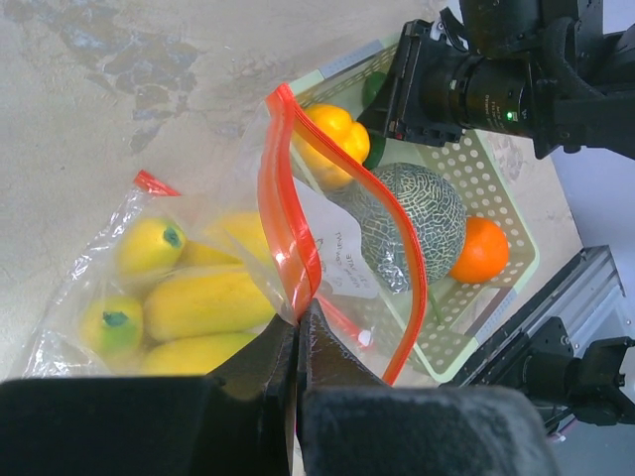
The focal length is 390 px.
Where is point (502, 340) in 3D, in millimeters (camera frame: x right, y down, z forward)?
(245, 135, 523)

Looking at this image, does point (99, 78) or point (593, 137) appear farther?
point (99, 78)

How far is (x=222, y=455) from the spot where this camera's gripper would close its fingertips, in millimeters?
107

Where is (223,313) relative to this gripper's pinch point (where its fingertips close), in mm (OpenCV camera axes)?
(-48, 16, 70)

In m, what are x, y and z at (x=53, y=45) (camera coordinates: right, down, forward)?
(-0.214, -0.156, 0.303)

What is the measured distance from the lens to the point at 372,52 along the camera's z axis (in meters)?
0.351

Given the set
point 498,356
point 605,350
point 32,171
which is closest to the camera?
point 32,171

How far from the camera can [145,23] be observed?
33.8 centimetres

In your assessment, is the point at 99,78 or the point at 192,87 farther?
the point at 192,87

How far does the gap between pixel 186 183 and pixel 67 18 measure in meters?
0.159

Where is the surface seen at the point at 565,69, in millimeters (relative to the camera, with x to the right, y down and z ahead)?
(139, -99, 219)

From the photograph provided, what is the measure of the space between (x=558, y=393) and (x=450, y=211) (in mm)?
313

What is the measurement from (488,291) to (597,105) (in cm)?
25.5

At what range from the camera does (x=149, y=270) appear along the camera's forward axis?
26.5 cm

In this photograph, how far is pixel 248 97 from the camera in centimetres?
37.8

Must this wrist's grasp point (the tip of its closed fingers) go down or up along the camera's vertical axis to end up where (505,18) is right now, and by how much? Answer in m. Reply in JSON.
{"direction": "up", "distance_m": 0.158}

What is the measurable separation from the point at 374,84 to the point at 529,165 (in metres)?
0.317

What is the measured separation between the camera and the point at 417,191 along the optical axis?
1.040 ft

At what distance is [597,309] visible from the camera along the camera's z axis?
2.072 ft

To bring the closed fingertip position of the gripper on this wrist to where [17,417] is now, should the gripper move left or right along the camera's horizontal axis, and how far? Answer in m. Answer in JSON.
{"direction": "left", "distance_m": 0.016}

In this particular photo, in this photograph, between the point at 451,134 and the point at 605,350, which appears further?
the point at 605,350

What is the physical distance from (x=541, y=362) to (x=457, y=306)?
0.582ft

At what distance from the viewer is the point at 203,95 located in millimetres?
357

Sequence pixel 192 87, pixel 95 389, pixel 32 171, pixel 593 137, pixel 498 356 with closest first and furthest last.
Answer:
pixel 95 389, pixel 593 137, pixel 32 171, pixel 192 87, pixel 498 356

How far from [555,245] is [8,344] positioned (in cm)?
68.0

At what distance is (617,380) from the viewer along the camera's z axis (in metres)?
0.399

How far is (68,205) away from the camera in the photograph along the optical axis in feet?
0.974
